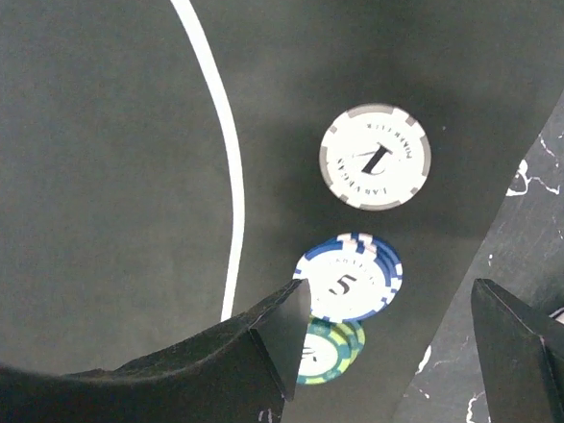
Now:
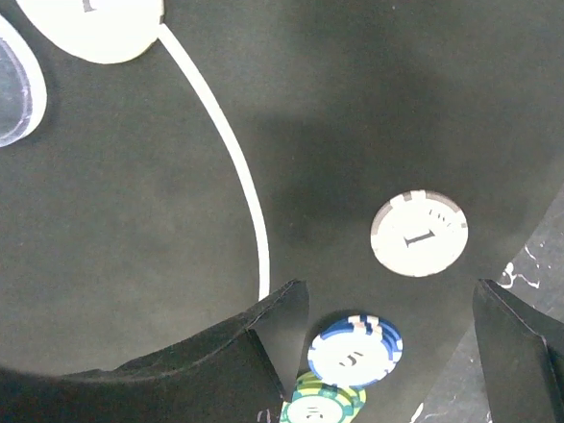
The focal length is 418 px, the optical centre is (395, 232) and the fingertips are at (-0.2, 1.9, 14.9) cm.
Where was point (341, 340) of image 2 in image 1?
[329, 260]
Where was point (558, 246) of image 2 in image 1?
out of view
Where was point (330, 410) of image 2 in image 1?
[324, 352]
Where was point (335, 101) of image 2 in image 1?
out of view
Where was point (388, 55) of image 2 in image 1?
out of view
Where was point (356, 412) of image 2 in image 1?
[355, 355]
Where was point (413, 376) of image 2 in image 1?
[417, 311]
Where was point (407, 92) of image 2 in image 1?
out of view
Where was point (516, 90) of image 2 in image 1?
out of view
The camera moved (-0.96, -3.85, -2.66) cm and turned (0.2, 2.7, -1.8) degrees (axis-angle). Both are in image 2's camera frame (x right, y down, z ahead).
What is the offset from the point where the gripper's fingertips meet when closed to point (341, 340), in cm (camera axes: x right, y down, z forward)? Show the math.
In image 1: (329, 260)
Lens distortion: small
Corrected for the turn = (329, 260) rotated by (-0.2, -2.7, 1.8) degrees = (308, 259)
Disparity in y = 259 - 340 = -81 px
Pixels from centre = 259 - 232 = 27 px
Depth = (focal length * move down - pixels from centre * move ahead) / disparity = (418 * (-3.85) - 27 * (-2.66)) / (-81) = (-1609.3 - (-71.82)) / (-81) = -1537.48 / (-81) = 19.0 cm
Right of the camera = (x - centre x) * depth / focal length = (341 - 395) * 19.0 / 418 = -2.5 cm
Down from the camera = (y - centre y) * depth / focal length = (340 - 232) * 19.0 / 418 = 4.9 cm
Offset = (right, down, depth) - fingertips = (-2.5, 4.9, 19.0) - (-0.2, 1.9, 14.9) = (-2.3, 3.0, 4.1) cm
If I closed now, would that point be between the fingertips? no
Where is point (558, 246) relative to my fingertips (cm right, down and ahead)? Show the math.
In image 1: out of view, so can't triangulate
Depth ≈ 18.3 cm
Right of the camera = (x - centre x) * depth / focal length = (558 - 395) * 18.3 / 418 = 7.1 cm
Down from the camera = (y - centre y) * depth / focal length = (246 - 232) * 18.3 / 418 = 0.6 cm
Offset = (right, down, depth) - fingertips = (7.1, 0.6, 18.3) - (-0.2, 1.9, 14.9) = (7.3, -1.3, 3.4) cm
If I closed now, would that point be between the fingertips? no
